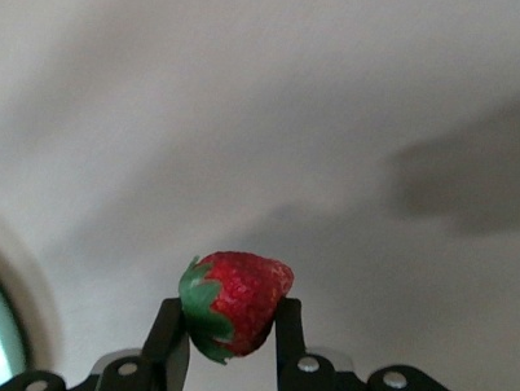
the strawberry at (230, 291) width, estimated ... 3.0 cm
